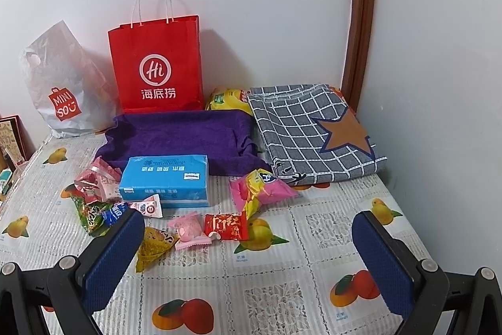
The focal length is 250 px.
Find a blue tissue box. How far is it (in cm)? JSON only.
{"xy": [165, 180], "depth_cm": 38.6}
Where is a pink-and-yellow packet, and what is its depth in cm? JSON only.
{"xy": [259, 188], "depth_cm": 38.3}
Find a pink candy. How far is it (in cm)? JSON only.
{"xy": [188, 229], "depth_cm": 34.9}
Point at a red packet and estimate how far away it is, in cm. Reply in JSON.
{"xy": [226, 225], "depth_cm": 36.0}
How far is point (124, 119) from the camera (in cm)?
59.0
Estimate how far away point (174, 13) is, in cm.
59.1
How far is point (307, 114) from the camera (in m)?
0.630
